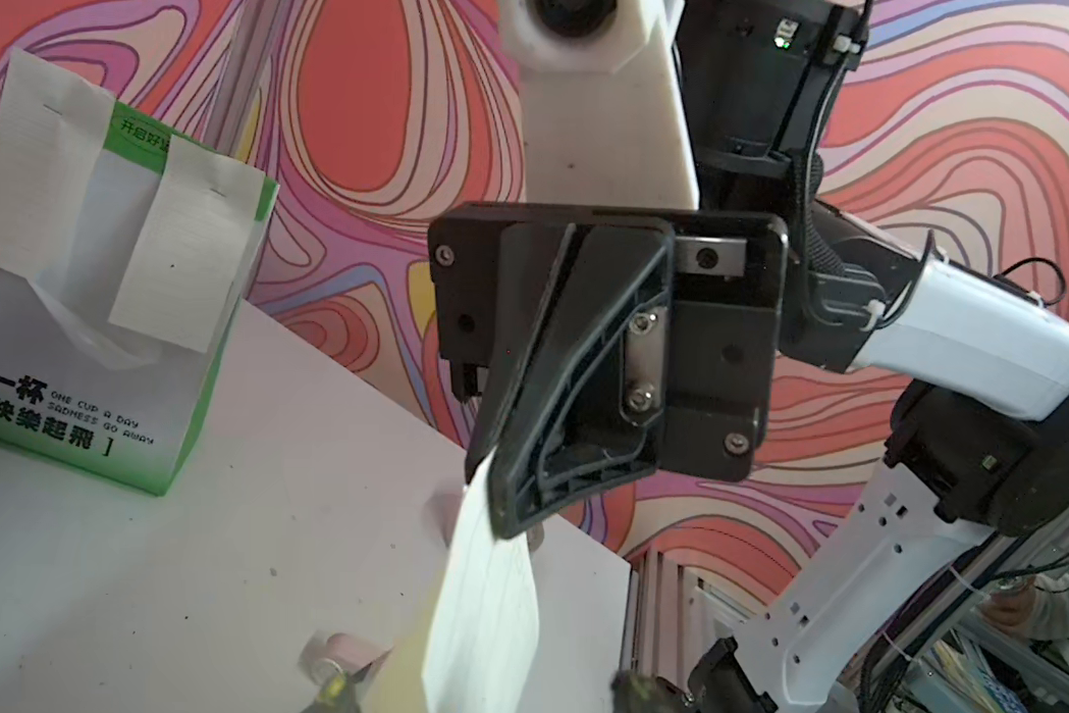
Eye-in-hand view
<question>Give me the depth of the white receipt at (182,276). Measure in centimeters.</question>
<answer>51.3 centimetres</answer>
<question>I need the length of the white receipt at (182,276). Measure in centimeters.</question>
<answer>13.5 centimetres</answer>
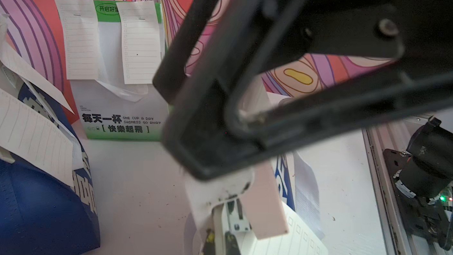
<question>Give me the depth of the lined white receipt at (137,13). Measure in centimeters.</question>
<answer>40.2 centimetres</answer>
